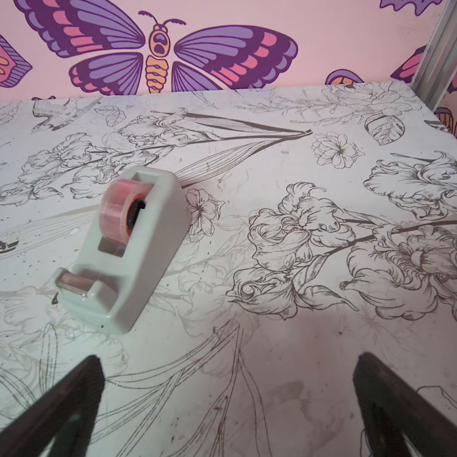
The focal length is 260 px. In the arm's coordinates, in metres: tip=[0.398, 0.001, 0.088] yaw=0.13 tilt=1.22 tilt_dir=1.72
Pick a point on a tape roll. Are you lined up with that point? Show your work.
Tape roll: pixel (125, 194)
Where the gripper would land if lowered vertically: (236, 412)
Error right in the image ≈ -0.072 m
Error up in the image ≈ 0.106 m
Image right, in the arm's axes = (cos(yaw), sin(yaw)) = (cos(0.13), sin(0.13)) = (0.992, 0.130)
Image up, in the arm's axes = (-sin(yaw), cos(yaw)) = (-0.130, 0.992)
Move = error right * image right + error up * image up = -0.072 * (0.992, 0.130) + 0.106 * (-0.130, 0.992) = (-0.085, 0.096) m
Target = tip + move = (0.398, 0.001) + (-0.085, 0.096) = (0.313, 0.097) m
Length of the move = sqrt((-0.085)^2 + 0.096^2) = 0.128 m
Lined up (within 0.02 m)? 0.128 >= 0.02, so no
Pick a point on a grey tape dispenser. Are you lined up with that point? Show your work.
Grey tape dispenser: pixel (95, 286)
Where the gripper would land if lowered vertically: (236, 412)
Error right in the image ≈ -0.084 m
Error up in the image ≈ 0.053 m
Image right, in the arm's axes = (cos(yaw), sin(yaw)) = (cos(0.13), sin(0.13)) = (0.992, 0.130)
Image up, in the arm's axes = (-sin(yaw), cos(yaw)) = (-0.130, 0.992)
Move = error right * image right + error up * image up = -0.084 * (0.992, 0.130) + 0.053 * (-0.130, 0.992) = (-0.090, 0.042) m
Target = tip + move = (0.398, 0.001) + (-0.090, 0.042) = (0.308, 0.043) m
Length of the move = sqrt((-0.090)^2 + 0.042^2) = 0.099 m
Lined up (within 0.02 m)? 0.099 >= 0.02, so no
